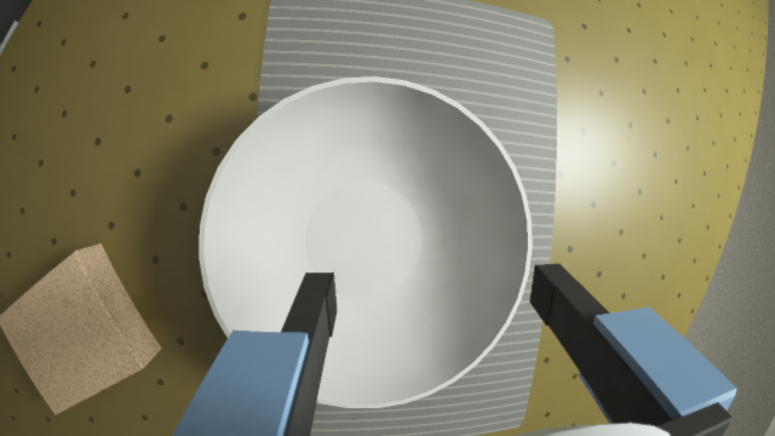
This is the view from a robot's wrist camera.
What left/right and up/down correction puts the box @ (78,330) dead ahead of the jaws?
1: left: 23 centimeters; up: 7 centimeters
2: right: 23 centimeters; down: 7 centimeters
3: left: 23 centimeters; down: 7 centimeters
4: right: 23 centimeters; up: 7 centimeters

3

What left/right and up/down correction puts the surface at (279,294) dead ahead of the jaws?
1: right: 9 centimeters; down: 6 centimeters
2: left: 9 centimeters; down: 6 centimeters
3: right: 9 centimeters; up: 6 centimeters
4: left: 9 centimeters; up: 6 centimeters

2

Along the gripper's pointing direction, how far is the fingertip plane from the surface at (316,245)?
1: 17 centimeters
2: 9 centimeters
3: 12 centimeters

3

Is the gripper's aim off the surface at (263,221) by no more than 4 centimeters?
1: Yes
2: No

2

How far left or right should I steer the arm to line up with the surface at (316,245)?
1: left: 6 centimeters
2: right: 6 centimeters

1

